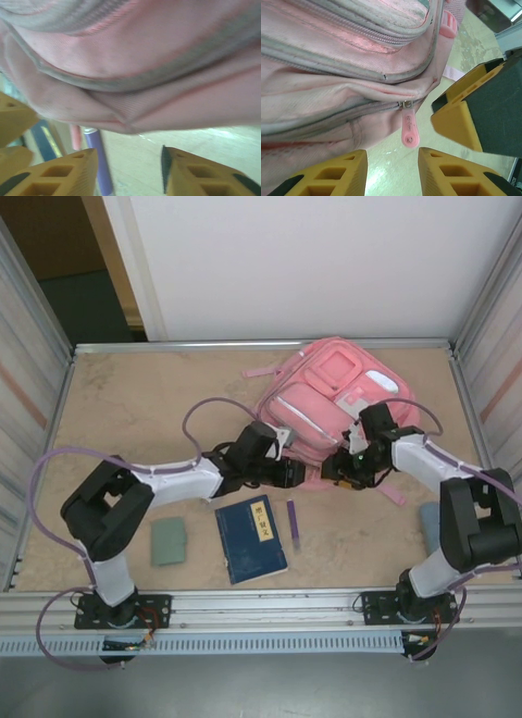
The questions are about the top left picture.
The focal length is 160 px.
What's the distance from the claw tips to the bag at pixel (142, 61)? ~2.3 in
